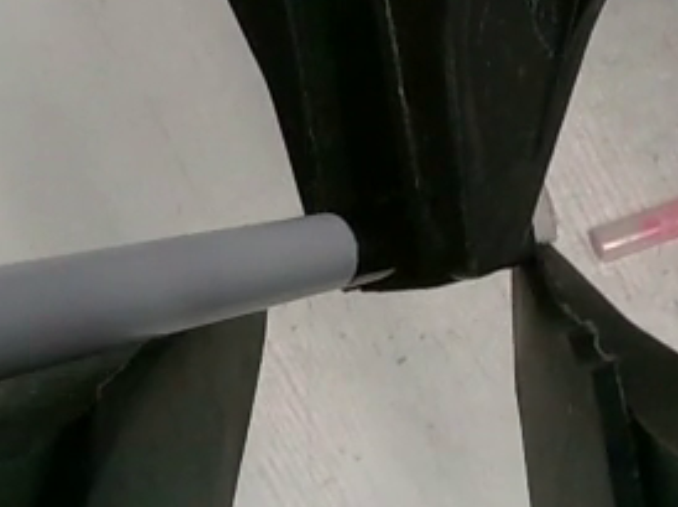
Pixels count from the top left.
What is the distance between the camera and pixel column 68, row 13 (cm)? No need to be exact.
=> 37
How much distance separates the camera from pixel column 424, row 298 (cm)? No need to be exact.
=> 36
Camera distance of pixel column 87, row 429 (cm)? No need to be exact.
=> 8
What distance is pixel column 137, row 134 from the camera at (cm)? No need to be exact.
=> 37
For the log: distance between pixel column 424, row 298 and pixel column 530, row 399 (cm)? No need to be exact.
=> 24
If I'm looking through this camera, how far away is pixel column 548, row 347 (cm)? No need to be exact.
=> 11
